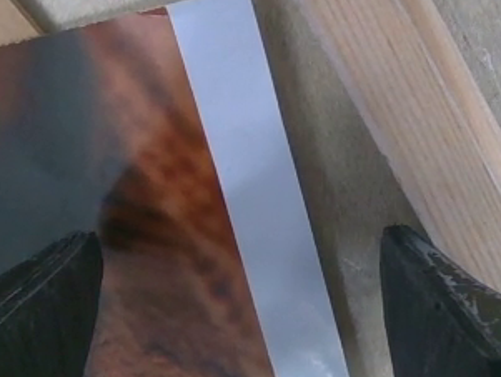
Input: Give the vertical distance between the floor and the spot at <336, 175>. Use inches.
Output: 0.0
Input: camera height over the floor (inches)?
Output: 5.5
